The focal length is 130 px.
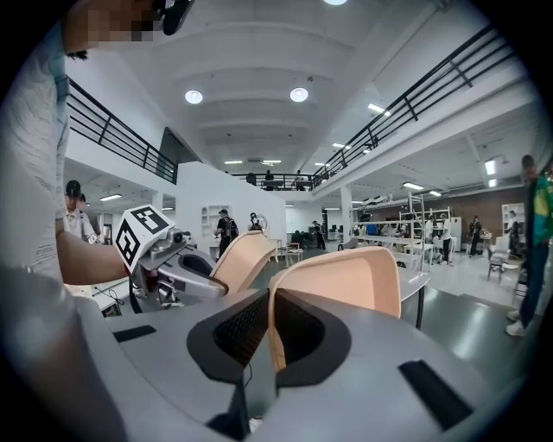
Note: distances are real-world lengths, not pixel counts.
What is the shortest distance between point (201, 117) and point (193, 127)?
2.165 feet

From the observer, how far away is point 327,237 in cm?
564.0

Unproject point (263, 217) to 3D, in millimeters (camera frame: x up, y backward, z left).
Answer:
(206, -4005, 361)

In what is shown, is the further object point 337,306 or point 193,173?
point 193,173

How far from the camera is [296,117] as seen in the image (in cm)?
401.8

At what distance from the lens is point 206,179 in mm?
3808

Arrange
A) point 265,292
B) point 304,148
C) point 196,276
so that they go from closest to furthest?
point 265,292 → point 196,276 → point 304,148

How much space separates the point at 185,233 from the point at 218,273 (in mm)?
3979

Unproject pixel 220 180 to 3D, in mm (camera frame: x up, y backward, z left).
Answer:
(1378, -3886, 1729)

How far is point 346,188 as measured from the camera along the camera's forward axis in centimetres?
356.6

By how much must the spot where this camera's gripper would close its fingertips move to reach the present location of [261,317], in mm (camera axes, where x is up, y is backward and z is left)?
(-21, 17, 4)

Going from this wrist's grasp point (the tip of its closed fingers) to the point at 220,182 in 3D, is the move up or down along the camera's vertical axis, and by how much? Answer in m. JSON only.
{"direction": "up", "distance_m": 1.370}

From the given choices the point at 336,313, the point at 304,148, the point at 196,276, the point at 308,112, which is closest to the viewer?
the point at 336,313

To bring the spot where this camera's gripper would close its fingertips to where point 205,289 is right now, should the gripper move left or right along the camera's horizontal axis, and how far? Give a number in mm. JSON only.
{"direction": "left", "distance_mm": 93}

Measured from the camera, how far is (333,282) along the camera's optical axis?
13.7 centimetres

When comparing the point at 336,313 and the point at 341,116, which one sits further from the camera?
the point at 341,116

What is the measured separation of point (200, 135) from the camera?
443.9cm

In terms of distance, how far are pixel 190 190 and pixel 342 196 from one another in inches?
188.11

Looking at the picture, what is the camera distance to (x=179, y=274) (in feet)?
0.503

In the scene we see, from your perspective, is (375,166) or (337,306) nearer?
(337,306)

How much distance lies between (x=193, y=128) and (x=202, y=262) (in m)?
6.181

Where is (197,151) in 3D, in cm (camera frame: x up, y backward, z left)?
(296.9, -447.8, 316.6)

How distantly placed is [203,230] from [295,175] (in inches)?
176.43

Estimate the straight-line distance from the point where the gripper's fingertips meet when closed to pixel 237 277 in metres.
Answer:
0.092

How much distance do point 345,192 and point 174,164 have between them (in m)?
5.663

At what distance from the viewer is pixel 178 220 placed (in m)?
3.551

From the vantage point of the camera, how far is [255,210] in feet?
13.096
